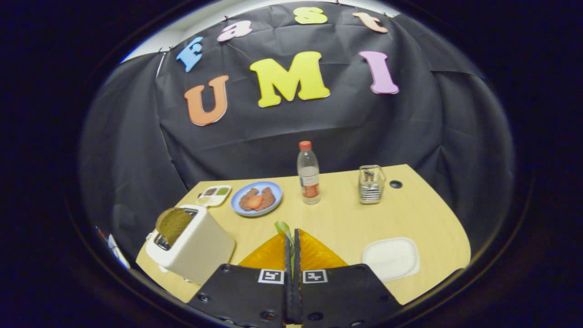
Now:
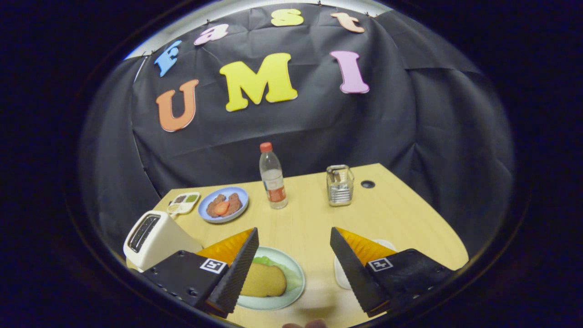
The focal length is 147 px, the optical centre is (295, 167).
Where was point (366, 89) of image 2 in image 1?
[396, 90]
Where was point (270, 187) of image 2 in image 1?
[306, 183]
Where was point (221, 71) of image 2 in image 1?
[252, 67]
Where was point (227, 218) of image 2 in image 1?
[260, 212]
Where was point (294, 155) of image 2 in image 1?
[326, 152]
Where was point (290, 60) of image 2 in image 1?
[320, 58]
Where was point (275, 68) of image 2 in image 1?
[306, 66]
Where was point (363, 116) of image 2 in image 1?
[392, 117]
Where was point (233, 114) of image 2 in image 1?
[266, 110]
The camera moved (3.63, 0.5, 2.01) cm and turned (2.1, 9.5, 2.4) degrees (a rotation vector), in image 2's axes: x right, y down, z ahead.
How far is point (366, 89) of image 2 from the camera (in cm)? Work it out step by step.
In image 1: (396, 90)
Lens distortion: too large to triangulate
Estimated depth ≈ 58.5 cm
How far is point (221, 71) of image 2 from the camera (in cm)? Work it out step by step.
In image 1: (252, 67)
Lens distortion: too large to triangulate
Estimated depth ≈ 51.0 cm
